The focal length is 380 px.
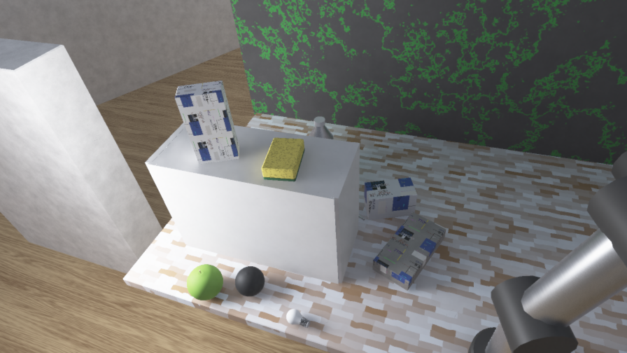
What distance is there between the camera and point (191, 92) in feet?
2.248

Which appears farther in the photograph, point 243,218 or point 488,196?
point 488,196

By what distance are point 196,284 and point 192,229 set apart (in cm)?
14.9

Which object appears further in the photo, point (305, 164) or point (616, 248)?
point (305, 164)

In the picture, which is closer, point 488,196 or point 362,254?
point 362,254

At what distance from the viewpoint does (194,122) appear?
0.713 meters

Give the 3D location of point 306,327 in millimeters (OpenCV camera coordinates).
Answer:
(-15, 313, 788)

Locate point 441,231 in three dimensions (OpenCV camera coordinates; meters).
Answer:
(0.308, 0.132, 0.911)

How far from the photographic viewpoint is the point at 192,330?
1713mm

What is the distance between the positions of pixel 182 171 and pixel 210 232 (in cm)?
19.4

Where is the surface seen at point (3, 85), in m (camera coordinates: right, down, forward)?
(-0.977, -0.286, 1.197)

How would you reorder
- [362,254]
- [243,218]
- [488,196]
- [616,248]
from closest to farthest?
[616,248]
[243,218]
[362,254]
[488,196]

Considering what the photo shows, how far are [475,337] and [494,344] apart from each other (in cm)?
7.4

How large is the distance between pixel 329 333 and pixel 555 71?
2.811 feet

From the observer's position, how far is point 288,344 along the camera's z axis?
1.635 metres

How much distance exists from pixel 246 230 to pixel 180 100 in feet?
1.043

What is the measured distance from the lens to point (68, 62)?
128.5 centimetres

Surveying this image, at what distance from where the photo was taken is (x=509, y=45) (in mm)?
972

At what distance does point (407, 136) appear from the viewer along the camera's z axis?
1.252 metres

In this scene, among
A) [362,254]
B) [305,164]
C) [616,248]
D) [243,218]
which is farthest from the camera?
[362,254]

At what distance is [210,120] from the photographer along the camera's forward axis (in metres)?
0.714

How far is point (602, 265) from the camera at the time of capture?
466 millimetres

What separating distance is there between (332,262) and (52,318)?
1.696m
